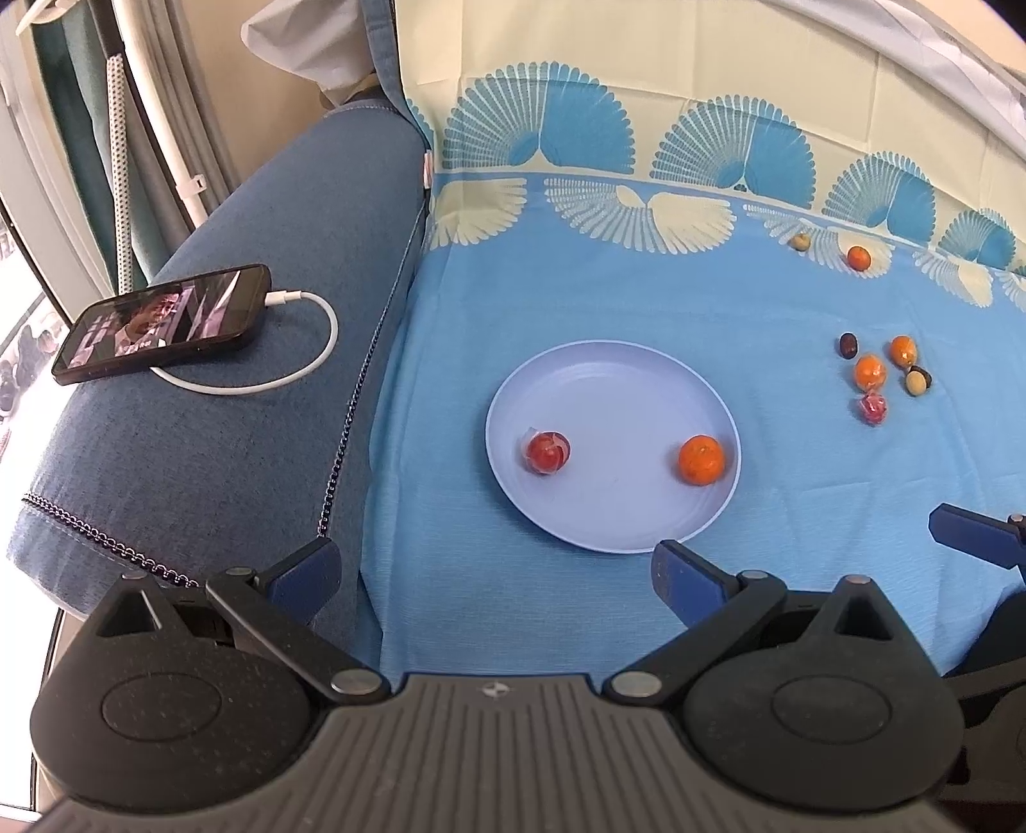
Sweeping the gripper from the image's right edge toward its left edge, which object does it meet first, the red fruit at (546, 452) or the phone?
the red fruit
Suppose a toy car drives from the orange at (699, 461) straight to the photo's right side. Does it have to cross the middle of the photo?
no
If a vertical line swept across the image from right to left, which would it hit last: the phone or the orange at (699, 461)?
the phone
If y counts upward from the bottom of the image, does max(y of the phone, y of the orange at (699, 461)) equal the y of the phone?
yes
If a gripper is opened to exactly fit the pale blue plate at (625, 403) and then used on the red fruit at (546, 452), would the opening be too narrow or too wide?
too wide
